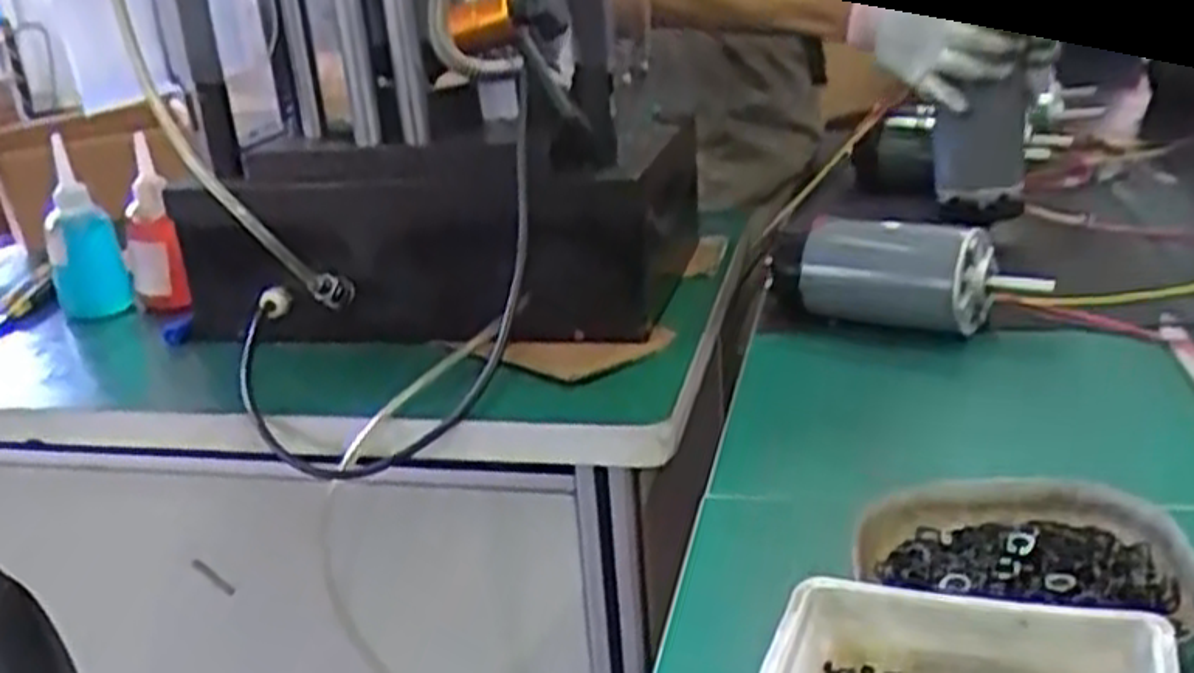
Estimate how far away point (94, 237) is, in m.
0.97
